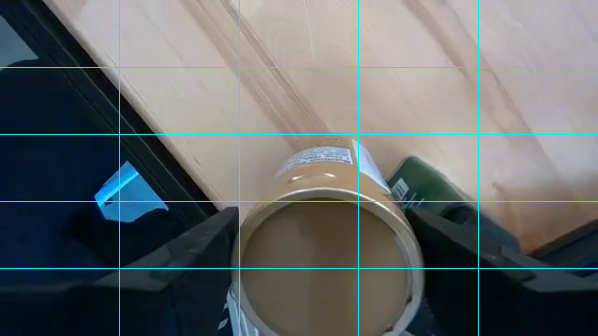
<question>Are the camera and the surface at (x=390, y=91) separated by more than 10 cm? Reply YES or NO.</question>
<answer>YES</answer>
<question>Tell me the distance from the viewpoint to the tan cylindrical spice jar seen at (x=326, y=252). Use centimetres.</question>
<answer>Estimated at 8.7 cm.</answer>
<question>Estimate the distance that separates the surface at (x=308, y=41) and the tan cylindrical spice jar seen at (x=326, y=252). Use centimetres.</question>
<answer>roughly 13.4 cm</answer>
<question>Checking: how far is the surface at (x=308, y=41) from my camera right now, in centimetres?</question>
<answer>It's roughly 17.7 cm from the lens.</answer>
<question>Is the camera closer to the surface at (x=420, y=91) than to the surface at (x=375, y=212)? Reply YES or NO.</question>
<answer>NO</answer>
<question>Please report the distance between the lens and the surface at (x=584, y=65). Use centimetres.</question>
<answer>The depth is 15.8 cm.</answer>
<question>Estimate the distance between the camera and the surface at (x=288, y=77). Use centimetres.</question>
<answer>Around 18.5 cm.</answer>
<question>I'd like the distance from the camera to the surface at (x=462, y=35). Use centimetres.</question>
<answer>I'd say 16.3 cm.</answer>
